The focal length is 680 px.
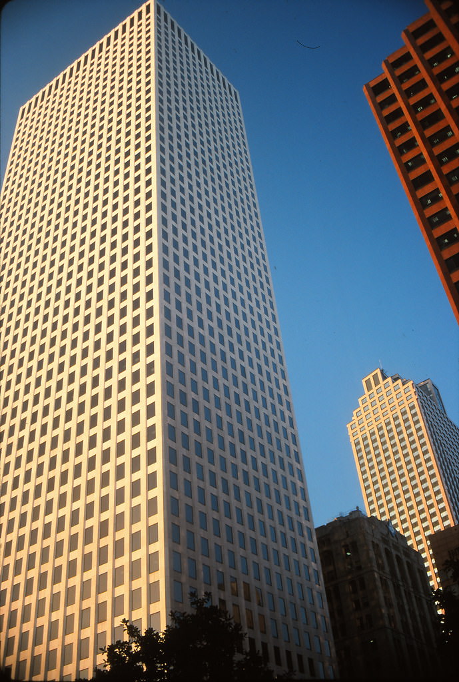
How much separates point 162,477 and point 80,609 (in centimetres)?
1644

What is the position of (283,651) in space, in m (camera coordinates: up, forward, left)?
(-35.43, 78.19, -6.16)

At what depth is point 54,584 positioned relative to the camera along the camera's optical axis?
78250 mm

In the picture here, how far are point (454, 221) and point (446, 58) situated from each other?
71.7ft

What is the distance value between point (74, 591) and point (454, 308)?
5033 centimetres

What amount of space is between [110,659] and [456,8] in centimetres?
4452

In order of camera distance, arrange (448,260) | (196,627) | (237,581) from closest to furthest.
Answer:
(196,627), (448,260), (237,581)

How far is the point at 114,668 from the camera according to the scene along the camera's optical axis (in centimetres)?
4475

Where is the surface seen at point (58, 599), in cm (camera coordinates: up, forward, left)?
(-2900, 7669, 1911)

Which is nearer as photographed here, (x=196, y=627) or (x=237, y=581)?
(x=196, y=627)

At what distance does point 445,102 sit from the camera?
7200 cm

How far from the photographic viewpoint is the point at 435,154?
71.4 metres

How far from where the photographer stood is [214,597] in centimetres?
7350

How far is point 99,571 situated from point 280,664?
74.3ft

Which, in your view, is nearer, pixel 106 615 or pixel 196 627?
pixel 196 627

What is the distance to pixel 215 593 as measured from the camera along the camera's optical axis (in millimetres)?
73688

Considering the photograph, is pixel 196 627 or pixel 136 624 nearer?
pixel 196 627

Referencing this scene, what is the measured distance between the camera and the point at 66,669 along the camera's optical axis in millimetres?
70750

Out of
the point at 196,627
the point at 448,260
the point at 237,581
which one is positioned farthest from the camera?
the point at 237,581

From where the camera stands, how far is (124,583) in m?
71.2

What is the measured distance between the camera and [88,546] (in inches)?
3066

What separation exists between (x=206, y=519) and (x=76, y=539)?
15.5m

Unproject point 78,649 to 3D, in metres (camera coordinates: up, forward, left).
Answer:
(-32.08, 71.25, 15.67)
